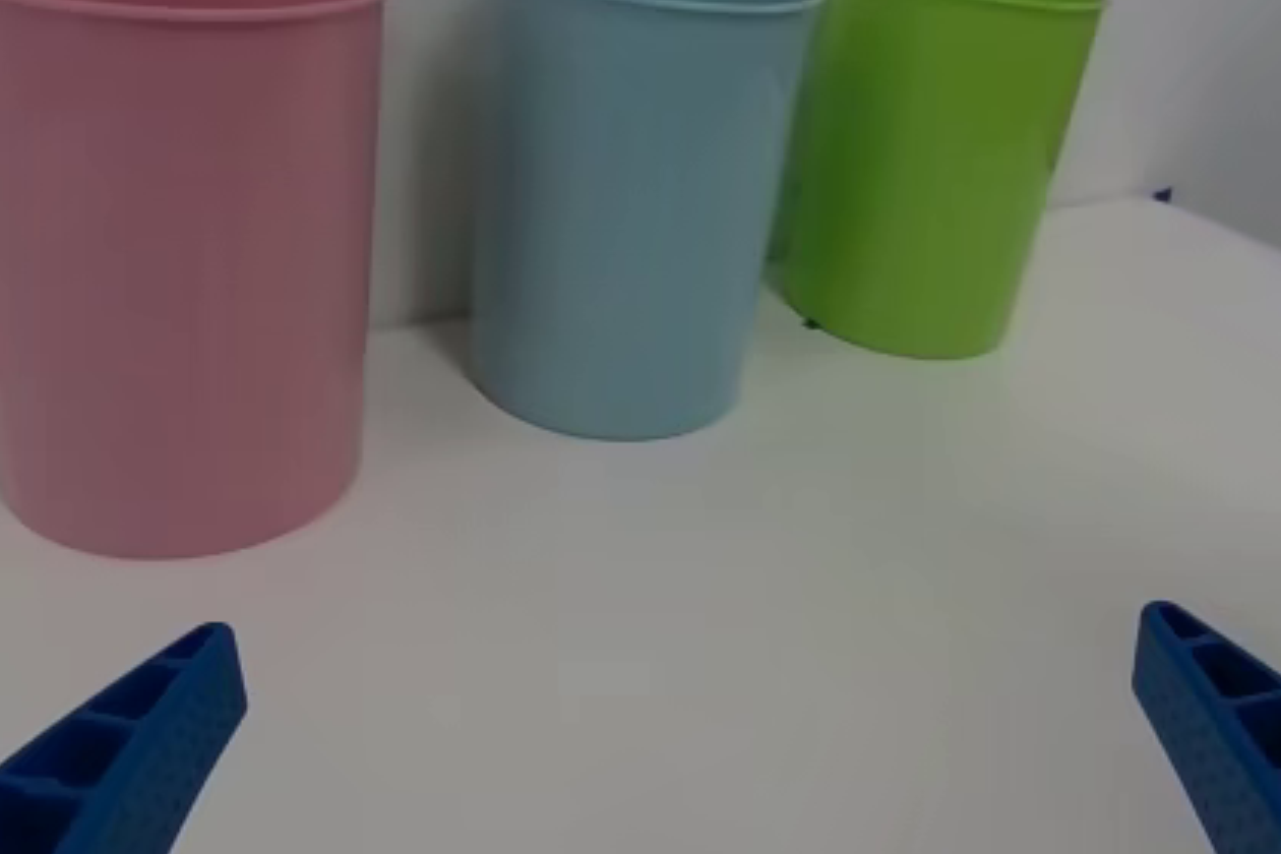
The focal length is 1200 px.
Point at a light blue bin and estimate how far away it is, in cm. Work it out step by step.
Pixel: (623, 178)
Opposite edges: (476, 159), (772, 219)
Span in the image = √((772 - 476)² + (219 - 159)²) = 302 px
Real span ≈ 15.0 cm
Depth = focal length × real span / span in the image = 1200 × 15.0 / 302 = 59.6 cm
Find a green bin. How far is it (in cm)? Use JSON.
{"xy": [931, 147], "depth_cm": 68.7}
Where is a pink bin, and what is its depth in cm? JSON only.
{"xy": [160, 227], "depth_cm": 42.2}
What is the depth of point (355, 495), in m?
0.54
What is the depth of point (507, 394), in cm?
61.9
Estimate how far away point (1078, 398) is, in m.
0.72
